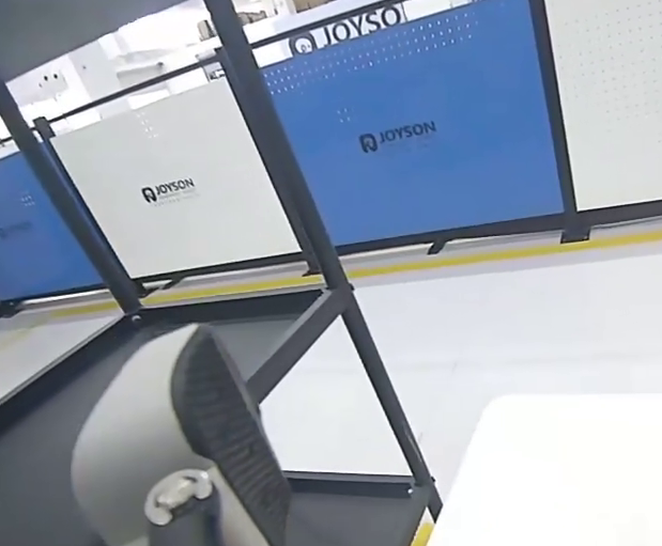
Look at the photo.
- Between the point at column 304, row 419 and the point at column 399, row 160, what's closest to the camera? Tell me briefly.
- The point at column 304, row 419 sits closer.
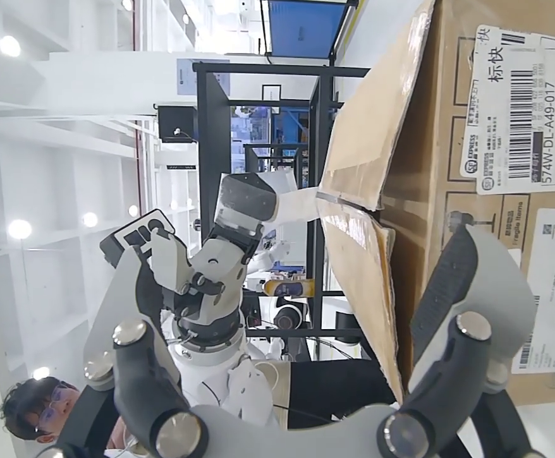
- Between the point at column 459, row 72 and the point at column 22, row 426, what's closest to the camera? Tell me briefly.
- The point at column 459, row 72 sits closer.
